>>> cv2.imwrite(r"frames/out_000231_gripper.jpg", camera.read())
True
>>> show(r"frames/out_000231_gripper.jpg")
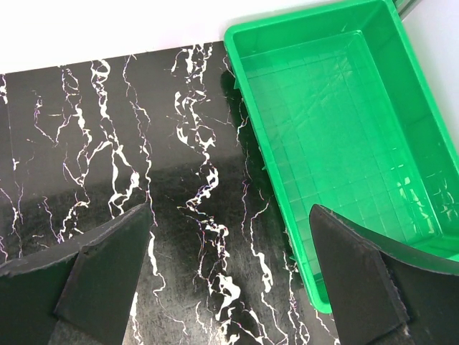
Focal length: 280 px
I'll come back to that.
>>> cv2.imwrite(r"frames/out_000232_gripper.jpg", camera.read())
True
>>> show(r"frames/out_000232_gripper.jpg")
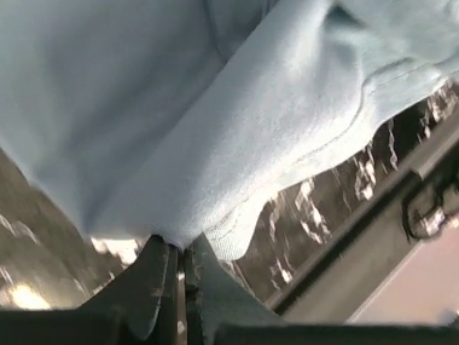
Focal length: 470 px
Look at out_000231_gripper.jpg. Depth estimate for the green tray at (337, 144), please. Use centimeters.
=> 41.4 centimeters
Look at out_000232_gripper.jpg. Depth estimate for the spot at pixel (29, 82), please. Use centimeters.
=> 18.0 centimeters
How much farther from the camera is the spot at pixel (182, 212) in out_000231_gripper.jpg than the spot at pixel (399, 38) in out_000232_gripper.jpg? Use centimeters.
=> 21.1 centimeters
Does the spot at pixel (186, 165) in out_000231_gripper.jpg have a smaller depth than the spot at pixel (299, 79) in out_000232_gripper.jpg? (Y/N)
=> N
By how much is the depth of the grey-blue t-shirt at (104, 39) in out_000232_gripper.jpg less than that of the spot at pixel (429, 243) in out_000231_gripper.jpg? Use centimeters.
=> 20.6 centimeters
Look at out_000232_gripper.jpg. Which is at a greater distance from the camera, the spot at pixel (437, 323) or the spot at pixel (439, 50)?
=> The spot at pixel (437, 323)
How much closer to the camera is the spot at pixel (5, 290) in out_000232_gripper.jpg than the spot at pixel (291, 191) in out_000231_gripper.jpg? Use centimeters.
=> 17.7 centimeters
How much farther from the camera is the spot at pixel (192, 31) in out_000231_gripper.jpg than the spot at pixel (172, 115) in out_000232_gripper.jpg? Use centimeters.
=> 18.1 centimeters
